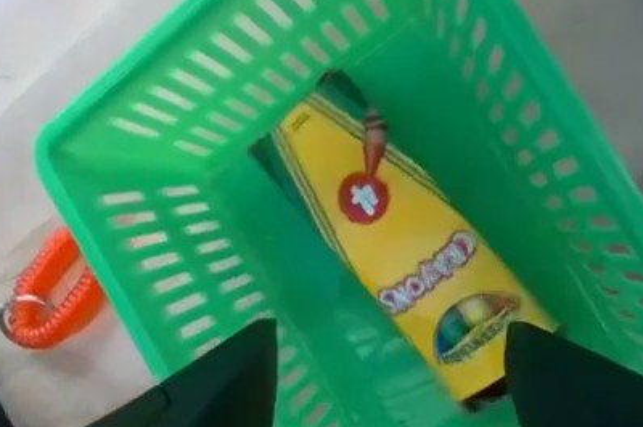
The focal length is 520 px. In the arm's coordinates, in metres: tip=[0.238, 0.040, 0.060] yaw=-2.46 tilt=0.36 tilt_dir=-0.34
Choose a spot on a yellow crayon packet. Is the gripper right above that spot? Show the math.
Yellow crayon packet: pixel (402, 254)
Where the gripper would land: (402, 318)
Offset right in the picture ≈ 0.001 m
Offset up in the picture ≈ 0.019 m
Picture right, in the arm's axes = (cos(yaw), sin(yaw)) = (cos(-2.46), sin(-2.46)) = (-0.777, -0.630)
Picture up, in the arm's axes = (-sin(yaw), cos(yaw)) = (0.630, -0.777)
Move = offset right × picture right + offset up × picture up = 0.001 × (-0.777, -0.630) + 0.019 × (0.630, -0.777) = (0.011, -0.015) m
Goal = tip + move = (0.238, 0.040) + (0.011, -0.015) = (0.249, 0.025) m
Length of the move = √(0.011² + (-0.015)²) = 0.019 m
Lined up (within 0.02 m)? 0.019 < 0.02, so yes
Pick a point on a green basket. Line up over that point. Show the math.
Green basket: pixel (143, 76)
Where the gripper would land: (402, 318)
Offset right in the picture ≈ -0.059 m
Offset up in the picture ≈ 0.062 m
Picture right, in the arm's axes = (cos(yaw), sin(yaw)) = (cos(-2.46), sin(-2.46)) = (-0.777, -0.630)
Picture up, in the arm's axes = (-sin(yaw), cos(yaw)) = (0.630, -0.777)
Move = offset right × picture right + offset up × picture up = -0.059 × (-0.777, -0.630) + 0.062 × (0.630, -0.777) = (0.085, -0.011) m
Goal = tip + move = (0.238, 0.040) + (0.085, -0.011) = (0.323, 0.029) m
Length of the move = √(0.085² + (-0.011)²) = 0.086 m
Already lined up (within 0.02 m)? 0.086 ≥ 0.02, so no
